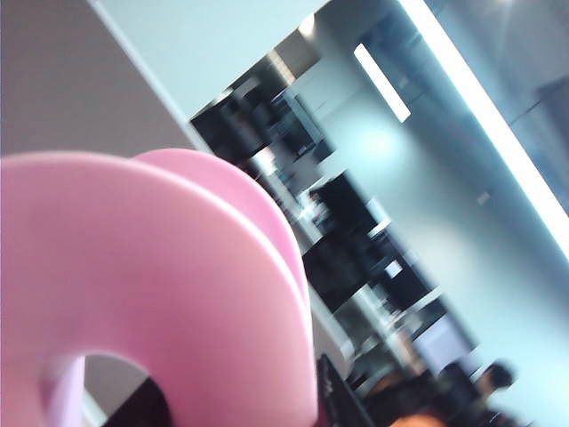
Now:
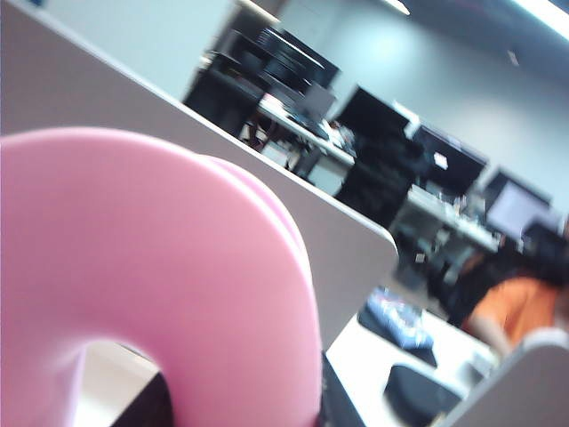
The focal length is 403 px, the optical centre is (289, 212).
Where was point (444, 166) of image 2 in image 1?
[393, 274]
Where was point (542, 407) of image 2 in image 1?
out of view
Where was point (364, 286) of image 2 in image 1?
hidden
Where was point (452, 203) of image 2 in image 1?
[391, 314]
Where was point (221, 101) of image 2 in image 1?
[221, 137]
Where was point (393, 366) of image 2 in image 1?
out of view
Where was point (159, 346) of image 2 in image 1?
moved
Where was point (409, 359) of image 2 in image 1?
out of view
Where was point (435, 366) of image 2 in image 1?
out of view
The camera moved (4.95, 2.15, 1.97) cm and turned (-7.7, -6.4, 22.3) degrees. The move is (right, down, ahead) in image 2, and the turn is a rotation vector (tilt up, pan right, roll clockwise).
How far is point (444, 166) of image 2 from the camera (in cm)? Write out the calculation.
Same point in image 1: (393, 274)
Lens distortion: small
Without the rotation = (393, 274) rotated by (7.7, 6.4, -22.3) degrees = (447, 168)
Disparity in x = 447 - 444 = 3 px, too small to triangulate
Estimated depth: about 322.5 cm
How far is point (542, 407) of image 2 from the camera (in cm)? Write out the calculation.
Same point in image 1: out of view, so can't triangulate
Estimated depth: about 55.9 cm
